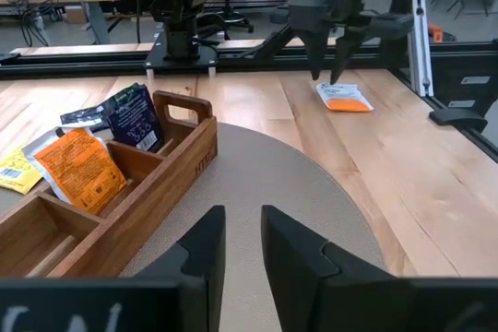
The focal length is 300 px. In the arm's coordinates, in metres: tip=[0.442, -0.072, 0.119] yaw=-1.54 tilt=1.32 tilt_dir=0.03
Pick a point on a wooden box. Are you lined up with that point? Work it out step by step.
Wooden box: pixel (47, 240)
Where the gripper would land, going straight down: below the image
Gap right in the image ≈ -0.149 m
Gap up in the image ≈ 0.083 m
Image right, in the arm's axes = (cos(yaw), sin(yaw)) = (cos(-1.54), sin(-1.54)) = (0.031, -1.000)
Image up, in the arm's axes = (-sin(yaw), cos(yaw)) = (1.000, 0.031)
Move = gap right × image right + gap up × image up = -0.149 × (0.031, -1.000) + 0.083 × (1.000, 0.031) = (0.078, 0.152) m
Goal = tip + move = (0.442, -0.072) + (0.078, 0.152) = (0.520, 0.080) m
Distance to move = √(0.078² + 0.152²) = 0.171 m
Lined up (within 0.02 m)? 0.171 ≥ 0.02, so no
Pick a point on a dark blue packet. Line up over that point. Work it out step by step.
Dark blue packet: pixel (134, 123)
Where the gripper would land, going straight down: below the image
Gap right in the image ≈ -0.093 m
Gap up in the image ≈ 0.187 m
Image right, in the arm's axes = (cos(yaw), sin(yaw)) = (cos(-1.54), sin(-1.54)) = (0.031, -1.000)
Image up, in the arm's axes = (-sin(yaw), cos(yaw)) = (1.000, 0.031)
Move = gap right × image right + gap up × image up = -0.093 × (0.031, -1.000) + 0.187 × (1.000, 0.031) = (0.184, 0.099) m
Goal = tip + move = (0.442, -0.072) + (0.184, 0.099) = (0.626, 0.027) m
Distance to move = √(0.184² + 0.099²) = 0.209 m
Lined up to begin with (within 0.02 m)? 0.209 ≥ 0.02, so no
